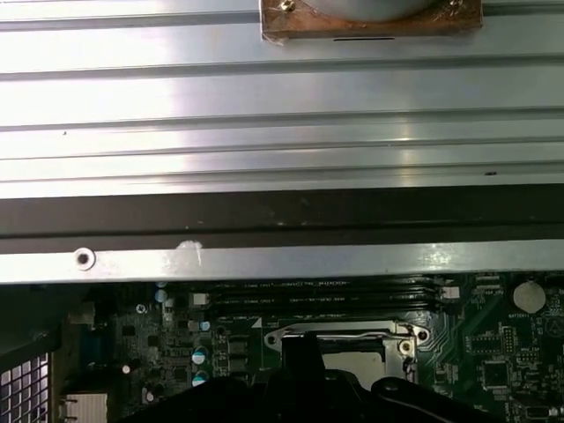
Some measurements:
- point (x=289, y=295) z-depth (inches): 8.6
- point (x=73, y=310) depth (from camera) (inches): 7.7
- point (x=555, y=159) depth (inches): 10.0
